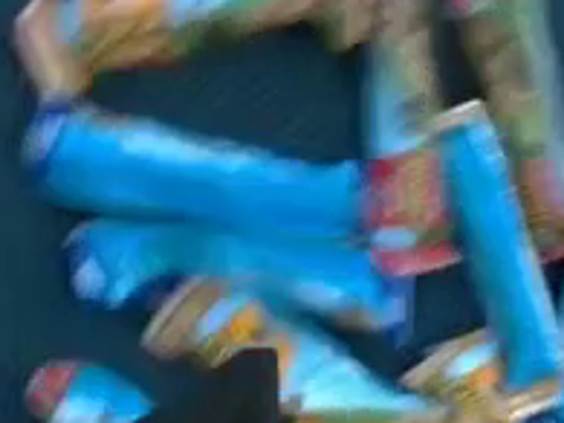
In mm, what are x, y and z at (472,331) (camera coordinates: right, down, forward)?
(82, 52, 396)

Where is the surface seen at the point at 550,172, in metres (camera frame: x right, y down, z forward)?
(0.117, -0.017, 0.397)

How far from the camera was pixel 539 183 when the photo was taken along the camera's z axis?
15.59 inches

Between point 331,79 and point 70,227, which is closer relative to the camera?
point 70,227

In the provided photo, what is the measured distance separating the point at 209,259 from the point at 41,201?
0.063 m

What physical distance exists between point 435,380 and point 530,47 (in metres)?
0.148

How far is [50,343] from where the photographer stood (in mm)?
346

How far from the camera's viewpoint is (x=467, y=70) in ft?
1.342

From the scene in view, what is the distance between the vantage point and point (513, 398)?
38.3 cm

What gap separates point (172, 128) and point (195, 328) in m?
0.076

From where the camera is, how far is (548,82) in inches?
15.81

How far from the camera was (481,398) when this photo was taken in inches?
14.84

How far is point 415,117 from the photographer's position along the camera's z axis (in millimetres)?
378

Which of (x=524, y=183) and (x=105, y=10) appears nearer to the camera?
(x=105, y=10)

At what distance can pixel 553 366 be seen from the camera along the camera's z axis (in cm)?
38.9

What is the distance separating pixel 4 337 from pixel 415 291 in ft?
0.531

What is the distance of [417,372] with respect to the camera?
0.384m

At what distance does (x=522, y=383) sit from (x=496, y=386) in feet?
0.042

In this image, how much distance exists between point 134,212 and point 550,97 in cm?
18.6

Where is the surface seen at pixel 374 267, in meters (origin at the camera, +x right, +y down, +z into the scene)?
(0.038, 0.023, 0.371)
